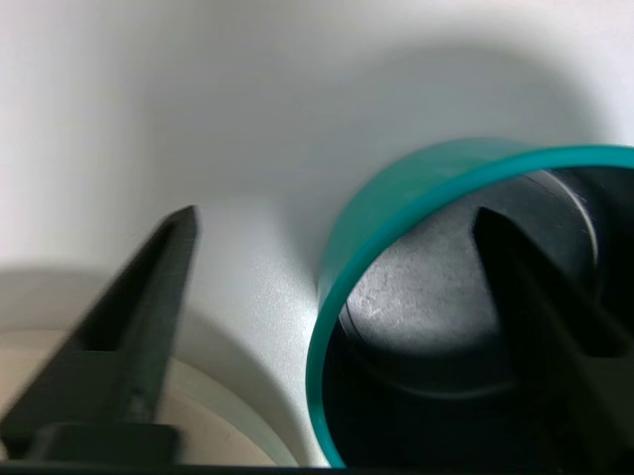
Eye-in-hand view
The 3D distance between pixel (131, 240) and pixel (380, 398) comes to 11.4 cm.
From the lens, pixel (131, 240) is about 16.5 cm away.
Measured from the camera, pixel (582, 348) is 8.7 cm away.
